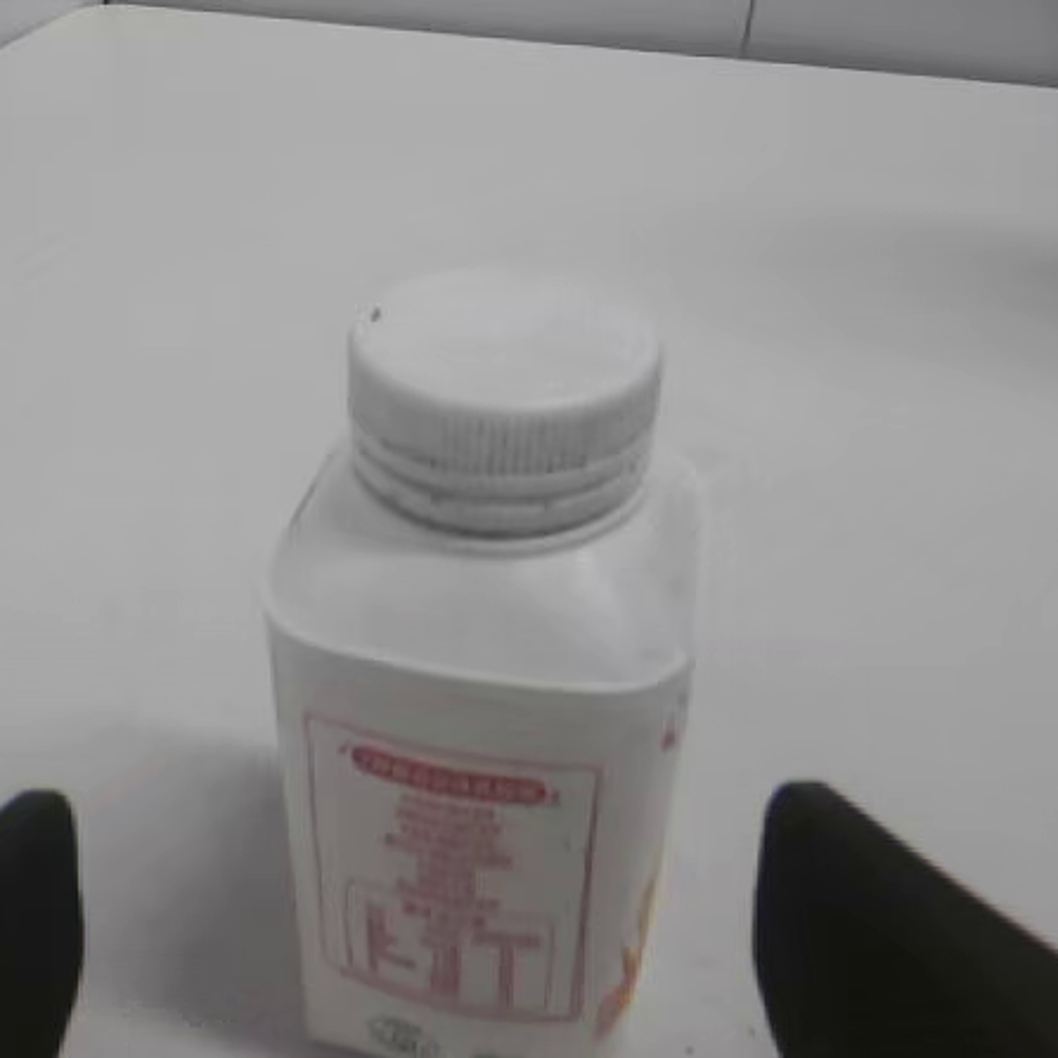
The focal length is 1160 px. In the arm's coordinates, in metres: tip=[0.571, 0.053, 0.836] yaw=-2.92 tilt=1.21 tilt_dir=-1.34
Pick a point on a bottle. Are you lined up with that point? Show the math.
Bottle: at (476, 829)
Spot straight below the gripper: below the picture
Gap right in the picture ≈ 0.007 m
Gap up in the picture ≈ 0.019 m
Picture right, in the arm's axes = (cos(yaw), sin(yaw)) = (cos(-2.92), sin(-2.92)) = (-0.976, -0.220)
Picture up, in the arm's axes = (-sin(yaw), cos(yaw)) = (0.220, -0.976)
Move = gap right · picture right + gap up · picture up = 0.007 · (-0.976, -0.220) + 0.019 · (0.220, -0.976) = (-0.003, -0.020) m
Goal = tip + move = (0.571, 0.053) + (-0.003, -0.020) = (0.568, 0.033) m
Length of the move = √((-0.003)² + (-0.020)²) = 0.02022 m
Lined up (within 0.02 m)? 0.02022 ≥ 0.02, so no
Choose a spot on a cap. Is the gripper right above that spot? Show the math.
Cap: at (505, 382)
Spot straight below the gripper: below the picture
Gap right in the picture ≈ 0.009 m
Gap up in the picture ≈ 0.041 m
Picture right, in the arm's axes = (cos(yaw), sin(yaw)) = (cos(-2.92), sin(-2.92)) = (-0.976, -0.220)
Picture up, in the arm's axes = (-sin(yaw), cos(yaw)) = (0.220, -0.976)
Move = gap right · picture right + gap up · picture up = 0.009 · (-0.976, -0.220) + 0.041 · (0.220, -0.976) = (0.000, -0.042) m
Goal = tip + move = (0.571, 0.053) + (0.000, -0.042) = (0.571, 0.011) m
Length of the move = √(0.000² + (-0.042)²) = 0.042 m
Lined up (within 0.02 m)? 0.042 ≥ 0.02, so no
